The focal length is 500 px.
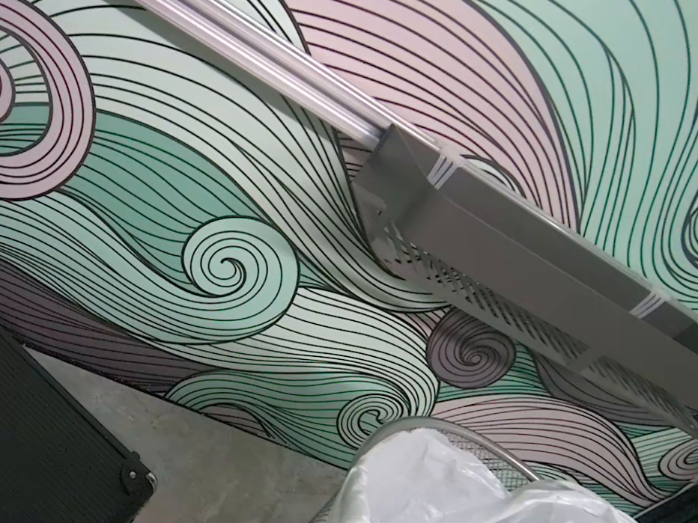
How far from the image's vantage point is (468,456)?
0.39 meters

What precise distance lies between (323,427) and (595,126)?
1.444ft

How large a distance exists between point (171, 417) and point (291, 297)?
20.4 centimetres

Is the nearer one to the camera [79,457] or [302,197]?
[79,457]

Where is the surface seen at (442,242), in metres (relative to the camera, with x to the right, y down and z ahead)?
(0.060, -0.010, 0.383)

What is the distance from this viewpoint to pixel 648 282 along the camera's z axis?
2.004ft

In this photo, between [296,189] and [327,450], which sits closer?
[296,189]

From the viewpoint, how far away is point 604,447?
0.80 metres

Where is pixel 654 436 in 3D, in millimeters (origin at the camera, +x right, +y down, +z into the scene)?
(407, 234, 796)

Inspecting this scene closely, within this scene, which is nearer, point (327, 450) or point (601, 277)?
point (601, 277)

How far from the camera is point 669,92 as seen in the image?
0.54 metres

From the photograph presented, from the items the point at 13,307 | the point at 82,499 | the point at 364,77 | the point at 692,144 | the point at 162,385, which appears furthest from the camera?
the point at 162,385

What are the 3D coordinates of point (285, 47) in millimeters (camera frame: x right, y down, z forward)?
(-56, -160, 429)

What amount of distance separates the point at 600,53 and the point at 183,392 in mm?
538

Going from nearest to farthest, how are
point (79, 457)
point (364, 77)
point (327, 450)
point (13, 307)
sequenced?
point (79, 457) → point (364, 77) → point (13, 307) → point (327, 450)

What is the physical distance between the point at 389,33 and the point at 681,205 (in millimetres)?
343

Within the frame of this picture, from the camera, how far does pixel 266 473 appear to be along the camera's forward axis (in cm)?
60.9

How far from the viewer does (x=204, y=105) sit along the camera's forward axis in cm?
46.2

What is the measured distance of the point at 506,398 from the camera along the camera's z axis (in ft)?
2.36

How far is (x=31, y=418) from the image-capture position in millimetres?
388

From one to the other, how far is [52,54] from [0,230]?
0.603 feet

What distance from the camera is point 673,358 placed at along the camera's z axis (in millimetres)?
469

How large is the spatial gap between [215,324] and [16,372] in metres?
0.23
